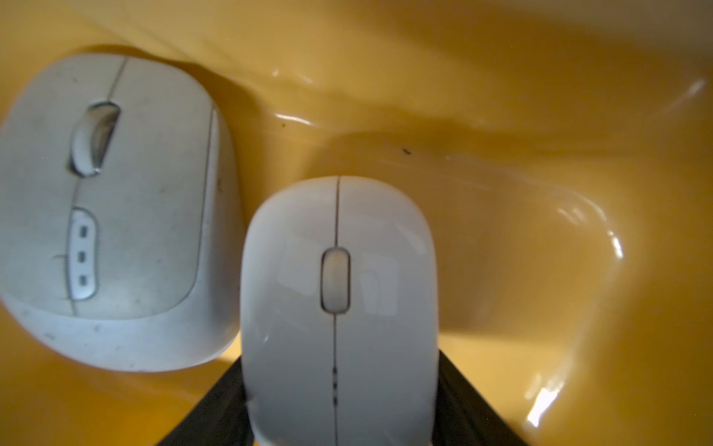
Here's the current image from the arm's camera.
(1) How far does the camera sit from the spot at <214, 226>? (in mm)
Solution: 74
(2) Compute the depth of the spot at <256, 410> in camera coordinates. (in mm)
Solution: 70
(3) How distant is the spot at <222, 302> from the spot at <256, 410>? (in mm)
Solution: 30
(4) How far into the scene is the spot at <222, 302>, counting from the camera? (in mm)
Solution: 79
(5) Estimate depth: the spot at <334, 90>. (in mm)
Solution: 70
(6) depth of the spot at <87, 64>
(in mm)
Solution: 67
